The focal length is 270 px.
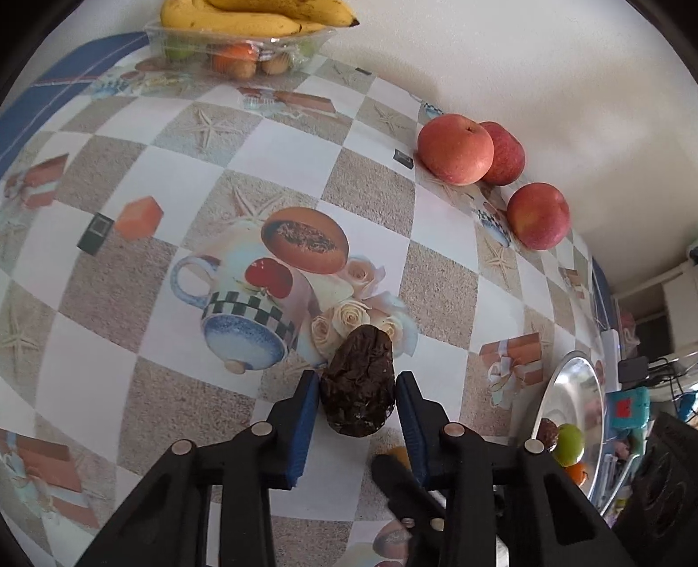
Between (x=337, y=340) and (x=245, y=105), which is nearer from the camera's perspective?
(x=337, y=340)

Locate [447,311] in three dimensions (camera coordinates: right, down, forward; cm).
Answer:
(7.1, 2.0, 18.6)

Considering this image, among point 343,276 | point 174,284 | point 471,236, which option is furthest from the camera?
point 471,236

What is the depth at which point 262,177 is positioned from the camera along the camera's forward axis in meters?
0.164

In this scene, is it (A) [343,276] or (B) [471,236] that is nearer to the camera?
(A) [343,276]

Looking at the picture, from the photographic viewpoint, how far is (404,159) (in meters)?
0.230

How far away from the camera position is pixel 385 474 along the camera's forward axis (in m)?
0.106

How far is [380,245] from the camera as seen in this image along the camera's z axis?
181mm

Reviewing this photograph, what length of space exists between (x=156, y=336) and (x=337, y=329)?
0.329 ft

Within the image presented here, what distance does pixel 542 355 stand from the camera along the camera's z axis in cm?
21.8

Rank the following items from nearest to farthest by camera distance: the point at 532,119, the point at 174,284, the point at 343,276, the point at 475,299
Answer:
1. the point at 174,284
2. the point at 343,276
3. the point at 475,299
4. the point at 532,119

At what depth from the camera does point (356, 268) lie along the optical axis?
6.66 inches

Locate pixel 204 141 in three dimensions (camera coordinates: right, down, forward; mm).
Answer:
(-103, -104, 156)

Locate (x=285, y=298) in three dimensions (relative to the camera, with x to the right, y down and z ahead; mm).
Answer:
(-35, 8, 147)

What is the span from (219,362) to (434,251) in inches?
6.37

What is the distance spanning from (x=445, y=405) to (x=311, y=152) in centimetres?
20.5

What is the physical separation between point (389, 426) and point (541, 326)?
19.6 centimetres

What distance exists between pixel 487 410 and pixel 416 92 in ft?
1.259

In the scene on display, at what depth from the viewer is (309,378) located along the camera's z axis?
0.113 meters

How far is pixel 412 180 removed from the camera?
0.716 feet

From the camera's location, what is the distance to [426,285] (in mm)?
185

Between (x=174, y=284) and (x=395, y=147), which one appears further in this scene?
(x=395, y=147)

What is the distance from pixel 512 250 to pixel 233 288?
265mm
